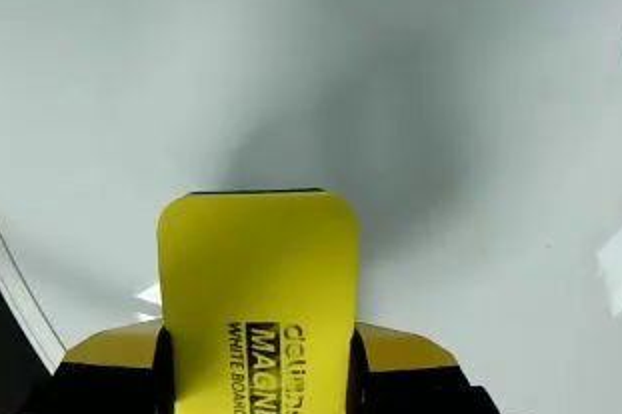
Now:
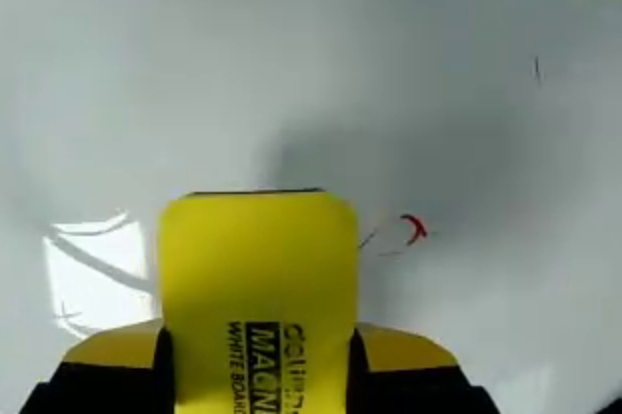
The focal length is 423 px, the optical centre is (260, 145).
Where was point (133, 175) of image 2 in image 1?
[485, 60]
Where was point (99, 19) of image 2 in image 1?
out of view
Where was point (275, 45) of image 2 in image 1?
out of view
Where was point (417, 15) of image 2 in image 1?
out of view
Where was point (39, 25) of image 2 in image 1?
out of view
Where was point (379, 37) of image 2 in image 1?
out of view
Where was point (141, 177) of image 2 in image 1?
[492, 59]
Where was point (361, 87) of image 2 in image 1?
out of view
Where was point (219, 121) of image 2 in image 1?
out of view
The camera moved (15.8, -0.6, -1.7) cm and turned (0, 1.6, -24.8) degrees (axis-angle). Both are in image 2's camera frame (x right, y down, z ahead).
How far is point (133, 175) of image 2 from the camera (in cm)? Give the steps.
Same point in image 1: (485, 60)
Lens distortion: too large to triangulate
Depth ~ 18.3 cm
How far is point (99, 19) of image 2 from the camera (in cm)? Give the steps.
Same point in image 1: out of view, so can't triangulate
Depth ~ 18.6 cm
